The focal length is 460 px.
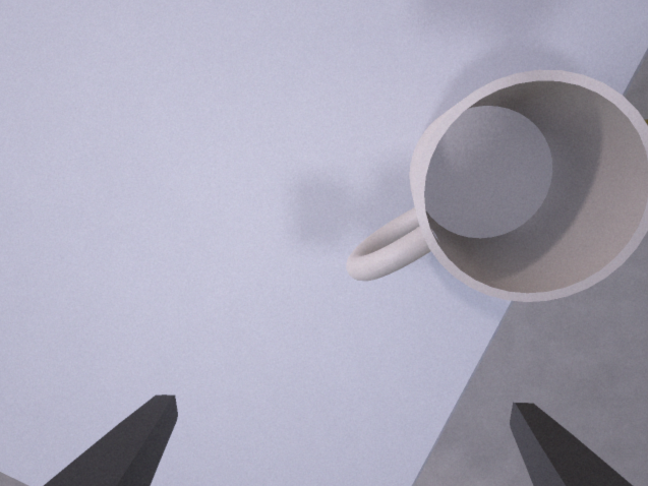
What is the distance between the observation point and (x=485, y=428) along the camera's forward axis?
3.252 feet

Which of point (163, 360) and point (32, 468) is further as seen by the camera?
point (32, 468)

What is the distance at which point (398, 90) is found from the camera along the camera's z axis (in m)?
0.23

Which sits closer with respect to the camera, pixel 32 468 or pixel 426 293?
pixel 426 293

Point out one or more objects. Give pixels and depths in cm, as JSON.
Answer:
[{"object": "mug", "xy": [523, 189], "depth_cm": 22.5}]

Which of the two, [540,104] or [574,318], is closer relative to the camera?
[540,104]

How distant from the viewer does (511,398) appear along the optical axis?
0.97 meters

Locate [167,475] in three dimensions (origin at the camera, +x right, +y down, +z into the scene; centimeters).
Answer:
(-10.3, 15.3, 30.1)

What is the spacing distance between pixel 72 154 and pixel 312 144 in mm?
141

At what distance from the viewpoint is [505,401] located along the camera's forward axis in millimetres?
971

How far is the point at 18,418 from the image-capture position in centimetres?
31.2

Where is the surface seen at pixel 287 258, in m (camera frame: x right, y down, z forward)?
(-0.020, 0.009, 0.257)

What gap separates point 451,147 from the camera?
0.23 meters

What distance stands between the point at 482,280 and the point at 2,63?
0.28 meters

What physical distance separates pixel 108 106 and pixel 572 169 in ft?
0.78

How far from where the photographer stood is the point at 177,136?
0.25 meters

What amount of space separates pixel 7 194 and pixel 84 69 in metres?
0.09

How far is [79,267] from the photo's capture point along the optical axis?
0.28 m
